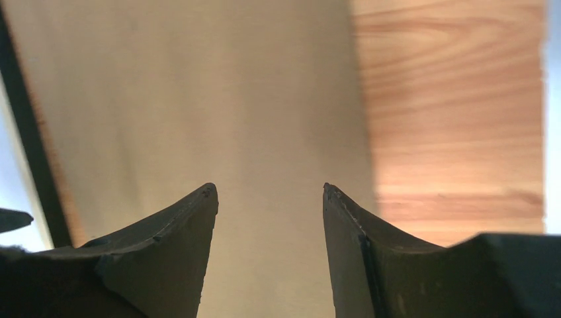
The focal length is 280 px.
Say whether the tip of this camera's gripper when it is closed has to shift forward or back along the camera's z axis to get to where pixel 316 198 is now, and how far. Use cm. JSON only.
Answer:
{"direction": "forward", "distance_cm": 7.5}

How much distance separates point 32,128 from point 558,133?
1.451ft

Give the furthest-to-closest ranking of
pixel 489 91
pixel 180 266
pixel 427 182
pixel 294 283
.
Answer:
pixel 294 283
pixel 427 182
pixel 489 91
pixel 180 266

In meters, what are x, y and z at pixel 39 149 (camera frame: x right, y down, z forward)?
(-0.252, -0.008, 0.297)

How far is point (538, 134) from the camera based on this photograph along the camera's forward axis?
0.173m

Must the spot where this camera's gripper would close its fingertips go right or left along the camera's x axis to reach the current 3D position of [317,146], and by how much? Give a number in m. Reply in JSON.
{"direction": "right", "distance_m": 0.036}

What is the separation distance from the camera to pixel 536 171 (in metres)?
0.178

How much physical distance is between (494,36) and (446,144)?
0.226ft

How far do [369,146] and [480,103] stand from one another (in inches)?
2.85

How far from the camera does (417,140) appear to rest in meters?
0.193

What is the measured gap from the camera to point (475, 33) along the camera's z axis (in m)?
0.171

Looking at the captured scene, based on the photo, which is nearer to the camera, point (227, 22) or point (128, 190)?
point (227, 22)

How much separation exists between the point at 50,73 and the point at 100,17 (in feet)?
0.277

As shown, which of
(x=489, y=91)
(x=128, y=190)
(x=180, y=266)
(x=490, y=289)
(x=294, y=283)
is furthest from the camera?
(x=128, y=190)

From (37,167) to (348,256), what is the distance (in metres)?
0.344

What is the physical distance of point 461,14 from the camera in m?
0.171

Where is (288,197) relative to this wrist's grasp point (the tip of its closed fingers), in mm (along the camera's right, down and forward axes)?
(15, 15, 82)

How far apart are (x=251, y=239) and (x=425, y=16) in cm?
21.1

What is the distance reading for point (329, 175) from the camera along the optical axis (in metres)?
0.217

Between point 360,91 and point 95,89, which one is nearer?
point 360,91

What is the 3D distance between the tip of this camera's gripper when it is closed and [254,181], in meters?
0.088

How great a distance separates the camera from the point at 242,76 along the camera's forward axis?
219 millimetres

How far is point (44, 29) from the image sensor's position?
263 mm

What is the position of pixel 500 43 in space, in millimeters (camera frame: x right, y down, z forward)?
(134, -68, 168)

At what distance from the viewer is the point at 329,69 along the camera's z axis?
7.86 inches

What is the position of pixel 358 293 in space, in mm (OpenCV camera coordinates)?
(22, 36, 76)

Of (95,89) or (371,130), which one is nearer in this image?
(371,130)
